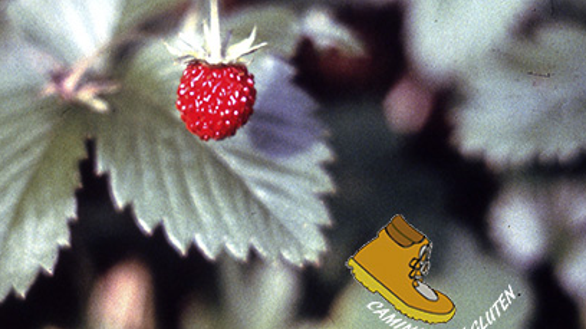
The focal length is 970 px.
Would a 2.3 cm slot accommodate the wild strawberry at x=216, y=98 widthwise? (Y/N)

Y.

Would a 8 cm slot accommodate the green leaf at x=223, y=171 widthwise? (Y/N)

Y.

